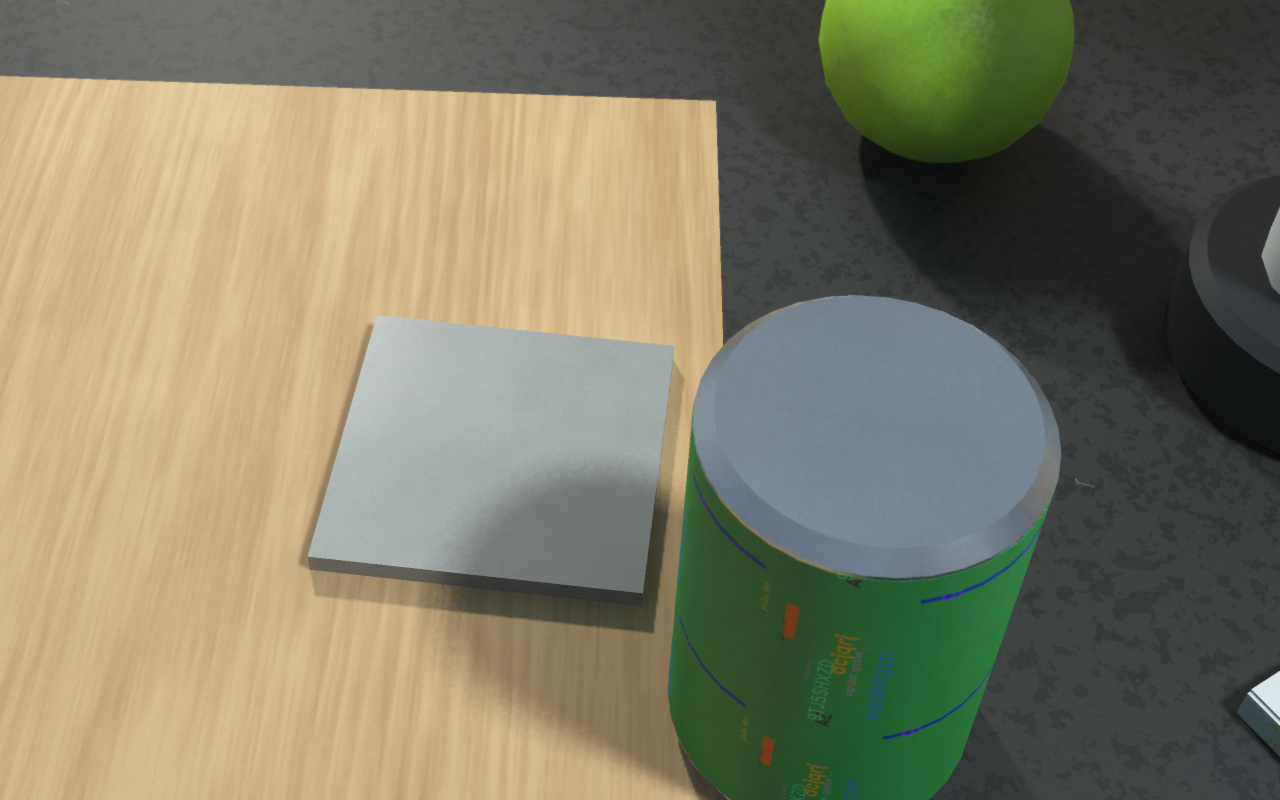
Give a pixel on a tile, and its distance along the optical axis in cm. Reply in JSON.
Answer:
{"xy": [499, 461], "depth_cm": 46.9}

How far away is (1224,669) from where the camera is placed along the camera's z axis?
0.441 metres

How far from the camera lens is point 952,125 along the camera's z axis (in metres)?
0.525

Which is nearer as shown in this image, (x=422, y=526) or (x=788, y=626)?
(x=788, y=626)

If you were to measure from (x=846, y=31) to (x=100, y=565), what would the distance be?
26.6 centimetres

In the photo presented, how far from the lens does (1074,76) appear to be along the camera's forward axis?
597 mm

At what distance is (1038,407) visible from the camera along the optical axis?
1.147ft

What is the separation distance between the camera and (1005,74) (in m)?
0.516

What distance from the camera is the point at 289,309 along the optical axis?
51.1 centimetres

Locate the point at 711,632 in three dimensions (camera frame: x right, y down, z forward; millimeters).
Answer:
(15, 49, 369)

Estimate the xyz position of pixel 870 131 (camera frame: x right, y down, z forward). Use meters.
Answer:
(0.072, -0.084, 0.543)

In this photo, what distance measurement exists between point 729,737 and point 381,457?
0.134 metres

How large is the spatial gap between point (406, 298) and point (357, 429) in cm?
5.7

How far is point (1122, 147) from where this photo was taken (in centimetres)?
57.4

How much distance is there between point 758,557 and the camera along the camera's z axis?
336mm

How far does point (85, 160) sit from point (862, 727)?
323 mm

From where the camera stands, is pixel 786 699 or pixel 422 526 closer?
pixel 786 699

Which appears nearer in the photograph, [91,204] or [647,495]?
[647,495]
